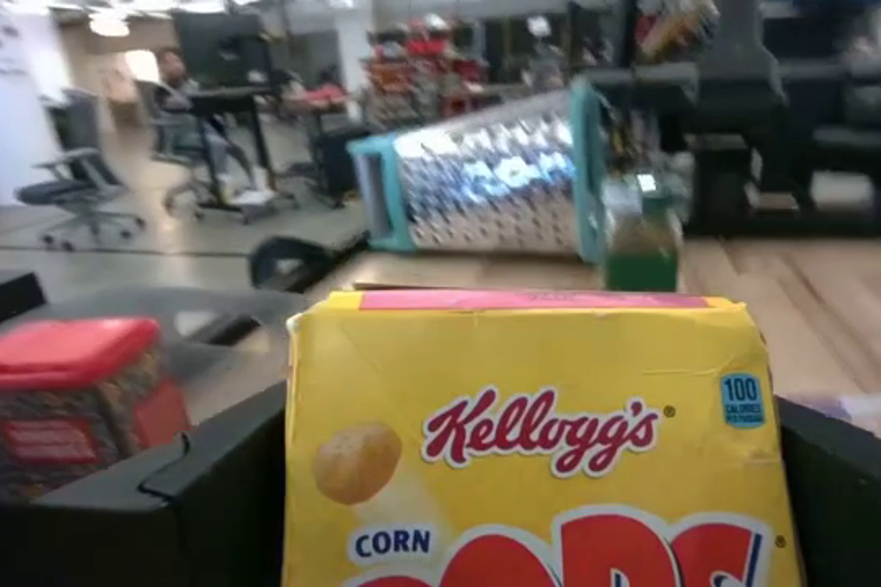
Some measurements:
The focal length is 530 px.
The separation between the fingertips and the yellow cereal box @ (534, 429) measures 3.8 cm.
